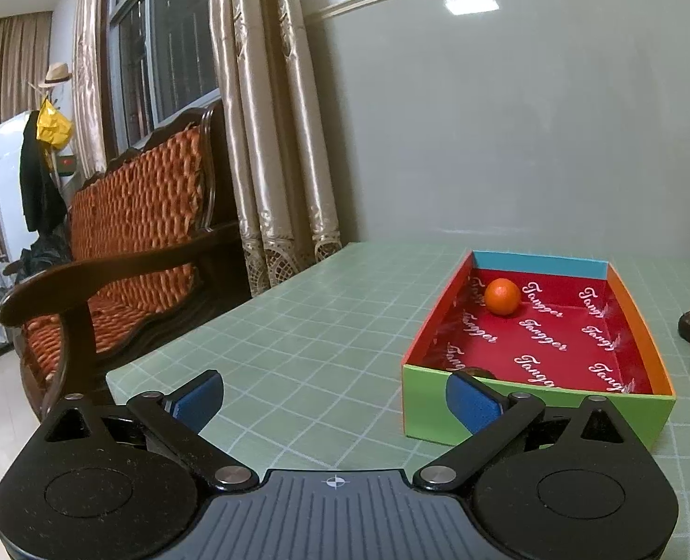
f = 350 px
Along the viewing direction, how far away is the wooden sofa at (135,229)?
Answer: 97.8cm
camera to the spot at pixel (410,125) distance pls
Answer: 62.5cm
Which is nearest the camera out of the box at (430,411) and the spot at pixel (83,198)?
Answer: the box at (430,411)
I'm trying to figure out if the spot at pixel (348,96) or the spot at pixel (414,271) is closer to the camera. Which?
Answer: the spot at pixel (414,271)
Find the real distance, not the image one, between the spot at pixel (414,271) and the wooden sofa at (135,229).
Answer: 92.1cm
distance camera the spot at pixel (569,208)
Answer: 50.8cm
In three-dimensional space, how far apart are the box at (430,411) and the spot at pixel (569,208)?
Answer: 50.9cm
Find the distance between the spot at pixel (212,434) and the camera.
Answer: 22.1cm
